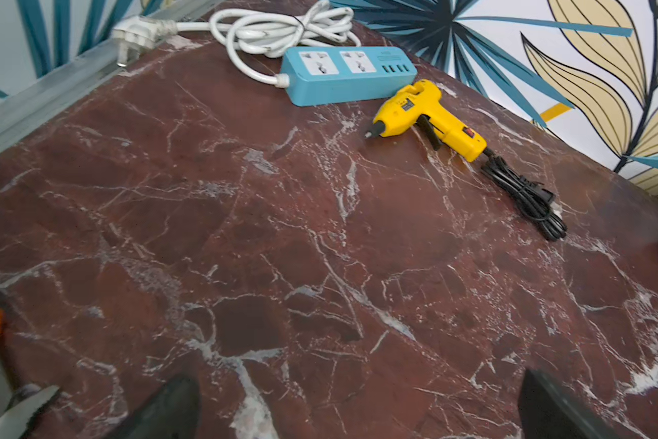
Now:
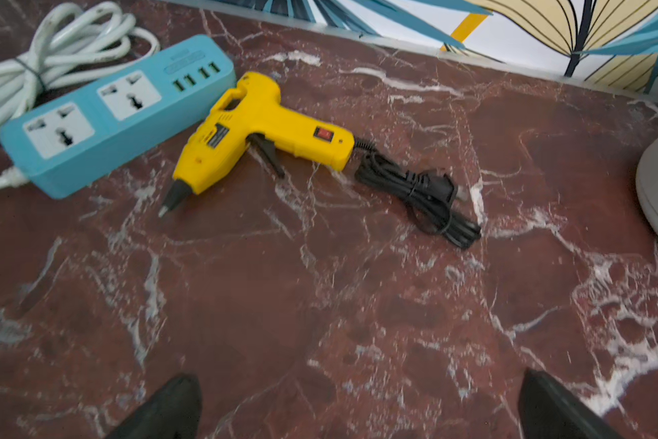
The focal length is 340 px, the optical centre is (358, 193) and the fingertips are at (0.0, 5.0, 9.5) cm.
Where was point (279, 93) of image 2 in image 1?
[440, 99]
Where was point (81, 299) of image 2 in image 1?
[308, 167]
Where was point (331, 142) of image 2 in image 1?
[472, 139]
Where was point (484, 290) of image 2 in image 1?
[563, 274]
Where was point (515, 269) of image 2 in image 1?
[585, 270]
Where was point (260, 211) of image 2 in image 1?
[418, 165]
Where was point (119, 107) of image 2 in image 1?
[352, 66]
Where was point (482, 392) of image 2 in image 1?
[563, 335]
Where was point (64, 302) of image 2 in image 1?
[297, 164]
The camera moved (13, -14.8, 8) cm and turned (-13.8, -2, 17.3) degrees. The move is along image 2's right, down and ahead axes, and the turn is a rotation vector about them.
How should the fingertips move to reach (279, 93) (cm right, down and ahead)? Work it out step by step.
Same point in image 1: (440, 99)
Lens distortion: small
Corrected for the turn = (440, 99) rotated by (13.8, 2, -17.3) degrees = (414, -23)
Disparity in x = 414 - 279 = 135 px
Pixels from centre = 414 - 358 = 56 px
Depth = (focal length * move right - pixels from centre * move ahead) / disparity = (340 * 13 - 56 * 8) / 135 = (4420 - 448) / 135 = 3972 / 135 = 29.4 cm
Right of the camera ≈ -6.8 cm
Down from the camera ≈ -8.1 cm
From the fingertips = (right, down, depth) - fingertips = (-6.8, -8.1, 29.4) - (0.0, 5.0, 9.5) = (-6.8, -13.1, 19.9) cm
Is that point where the fingertips would close? no
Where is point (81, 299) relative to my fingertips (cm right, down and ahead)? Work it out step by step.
Same point in image 1: (308, 167)
Lens distortion: small
Corrected for the turn = (308, 167) rotated by (13.8, 2, -17.3) degrees = (300, 98)
Disparity in x = 300 - 81 = 219 px
Pixels from centre = 300 - 358 = -58 px
Depth = (focal length * move right - pixels from centre * move ahead) / disparity = (340 * 13 - (-58) * 8) / 219 = (4420 - (-464)) / 219 = 4884 / 219 = 22.3 cm
Right of the camera ≈ -18.3 cm
Down from the camera ≈ 6.5 cm
From the fingertips = (right, down, depth) - fingertips = (-18.3, 6.5, 22.3) - (0.0, 5.0, 9.5) = (-18.3, 1.5, 12.8) cm
Is that point where the fingertips would close? no
